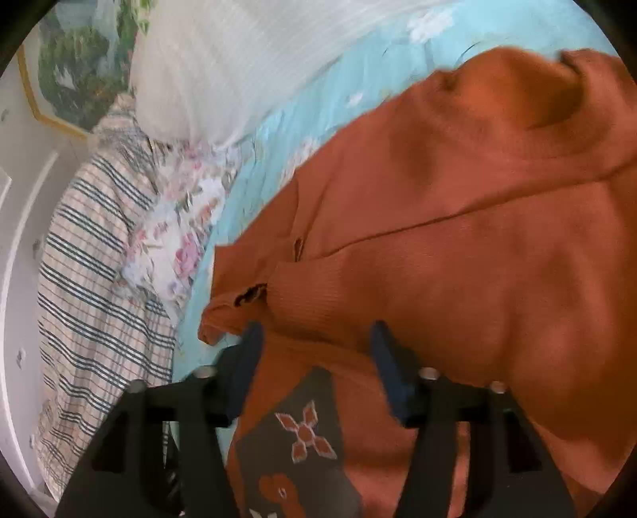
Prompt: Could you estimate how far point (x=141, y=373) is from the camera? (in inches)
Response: 16.4in

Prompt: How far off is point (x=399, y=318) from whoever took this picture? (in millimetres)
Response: 131mm

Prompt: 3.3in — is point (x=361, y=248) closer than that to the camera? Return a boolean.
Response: False

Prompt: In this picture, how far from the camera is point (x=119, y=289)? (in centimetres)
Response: 46.2cm

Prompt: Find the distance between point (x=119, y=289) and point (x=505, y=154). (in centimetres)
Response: 71.0cm

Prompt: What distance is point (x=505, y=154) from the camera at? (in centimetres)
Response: 9.5cm

